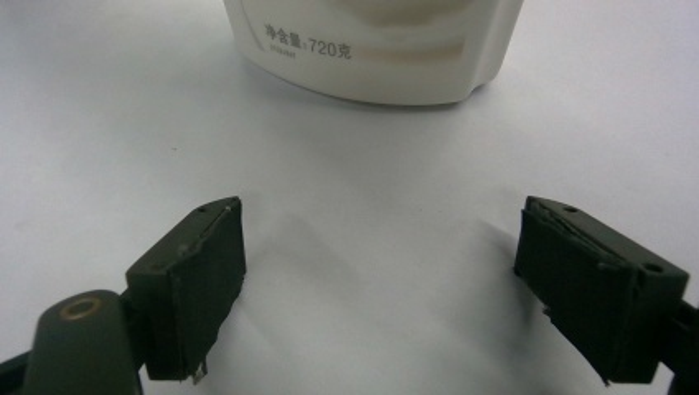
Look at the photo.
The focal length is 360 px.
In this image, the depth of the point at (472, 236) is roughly 10.7cm.
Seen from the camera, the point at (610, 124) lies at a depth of 12.5cm.
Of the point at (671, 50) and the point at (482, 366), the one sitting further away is the point at (671, 50).
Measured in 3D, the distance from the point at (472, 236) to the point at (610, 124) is 6.9cm.
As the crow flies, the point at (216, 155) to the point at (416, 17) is 7.6cm.
